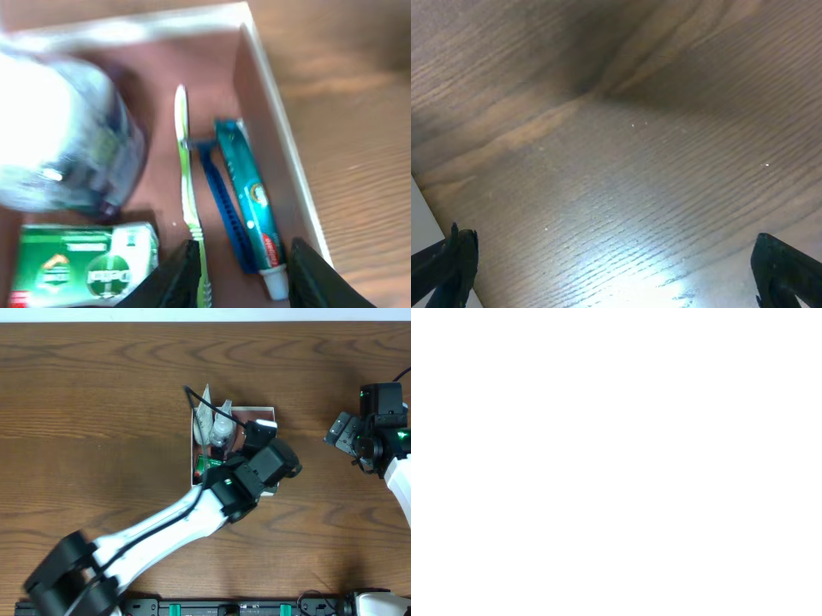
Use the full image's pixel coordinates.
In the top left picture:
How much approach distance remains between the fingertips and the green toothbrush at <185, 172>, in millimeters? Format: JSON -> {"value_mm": 130}
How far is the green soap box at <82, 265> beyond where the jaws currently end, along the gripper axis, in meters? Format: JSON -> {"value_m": 0.056}
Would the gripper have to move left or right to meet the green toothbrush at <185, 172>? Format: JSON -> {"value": "left"}
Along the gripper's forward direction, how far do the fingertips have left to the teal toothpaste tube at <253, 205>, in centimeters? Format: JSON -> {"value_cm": 10.2}
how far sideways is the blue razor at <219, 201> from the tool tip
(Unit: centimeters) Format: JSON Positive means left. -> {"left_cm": 1.4}
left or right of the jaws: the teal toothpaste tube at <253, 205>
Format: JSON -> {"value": "right"}
